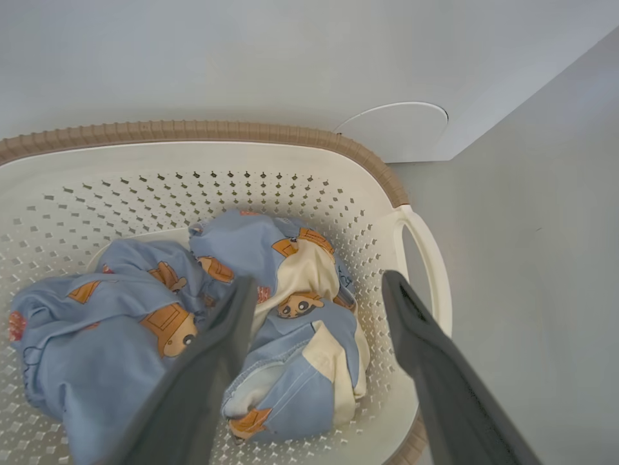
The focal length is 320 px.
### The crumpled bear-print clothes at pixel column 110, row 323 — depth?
21.4 cm.

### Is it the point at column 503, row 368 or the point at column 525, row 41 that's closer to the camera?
The point at column 525, row 41.

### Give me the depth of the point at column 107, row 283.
23.8 cm.

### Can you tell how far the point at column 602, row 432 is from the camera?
32.7 cm.

